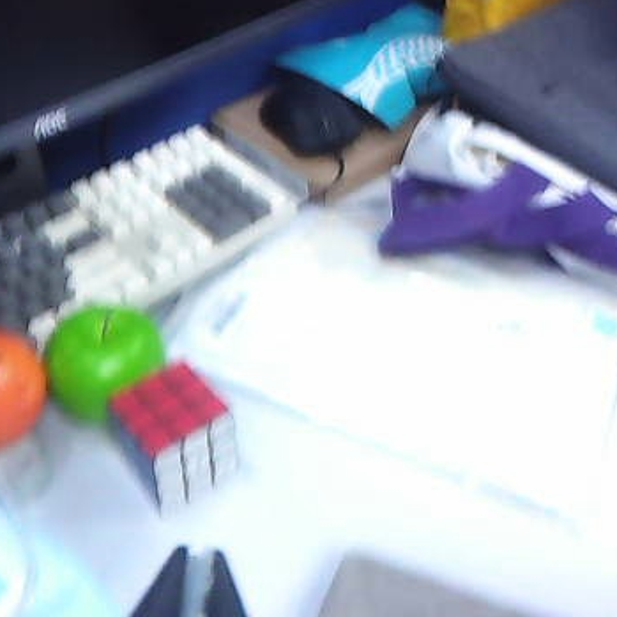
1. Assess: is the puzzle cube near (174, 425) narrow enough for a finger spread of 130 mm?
Yep
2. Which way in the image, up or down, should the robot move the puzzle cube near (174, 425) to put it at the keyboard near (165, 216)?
Up
